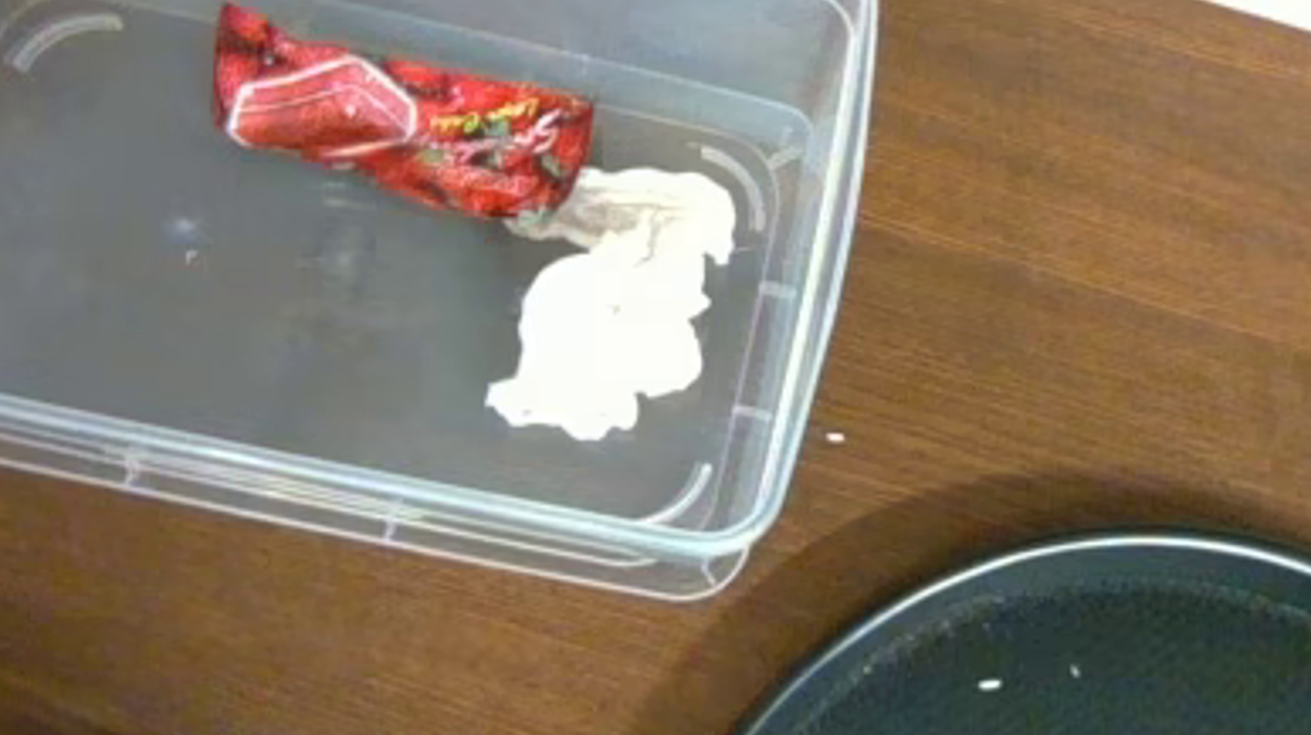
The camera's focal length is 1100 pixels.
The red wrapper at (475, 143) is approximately 4cm in width.
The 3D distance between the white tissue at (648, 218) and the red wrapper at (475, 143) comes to 7cm.
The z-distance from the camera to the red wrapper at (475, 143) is 38cm.
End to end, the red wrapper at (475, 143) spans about 13cm.
